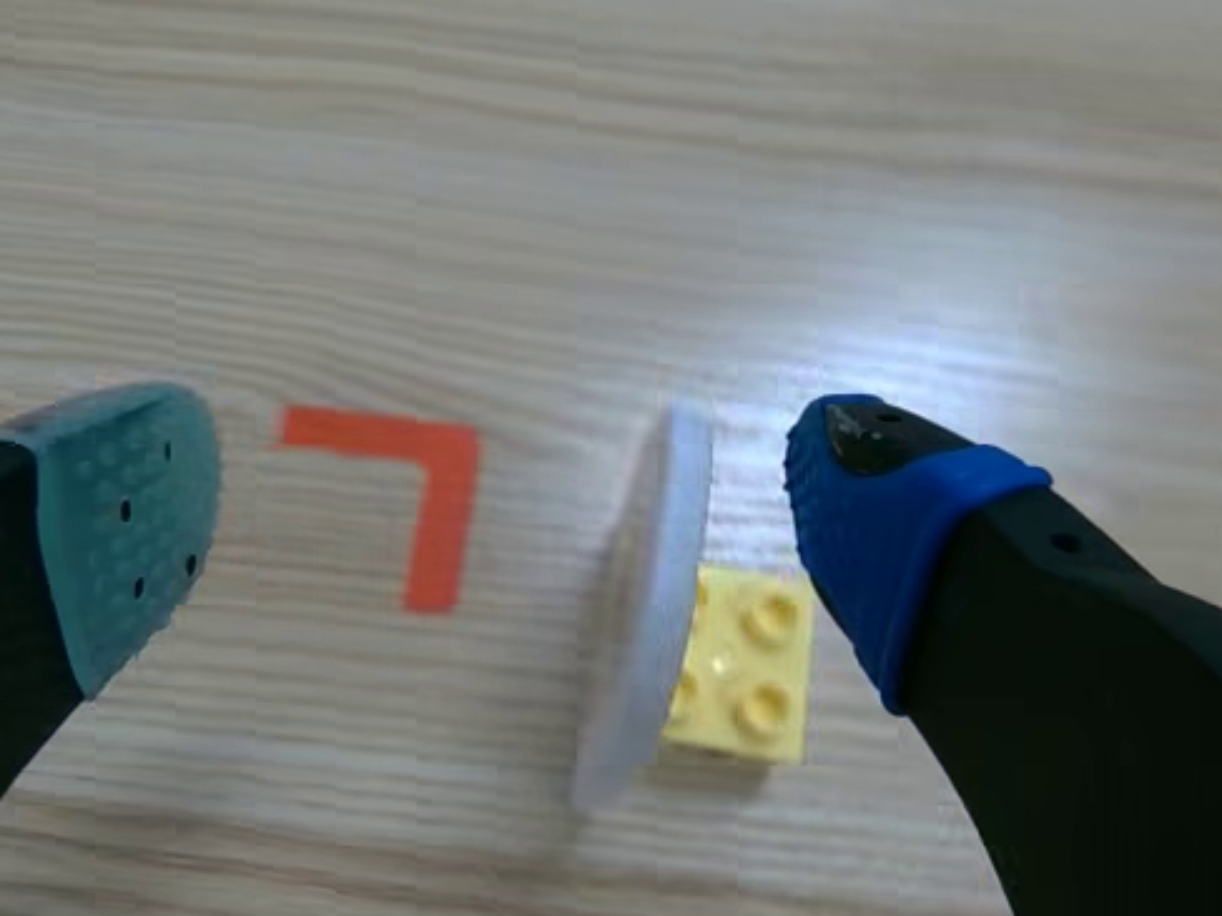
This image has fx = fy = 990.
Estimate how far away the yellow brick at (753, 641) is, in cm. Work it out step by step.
Actual size ≈ 3.3 cm
Endpoints: (730, 754), (768, 572)
Size in pixels = √((768 - 730)² + (754 - 572)²) = 186 px
Depth = focal length × actual size / size in pixels = 990 × 3.3 / 186 = 17.6 cm
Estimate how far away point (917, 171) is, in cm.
24.4
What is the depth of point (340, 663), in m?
0.19
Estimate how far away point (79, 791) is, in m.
0.18
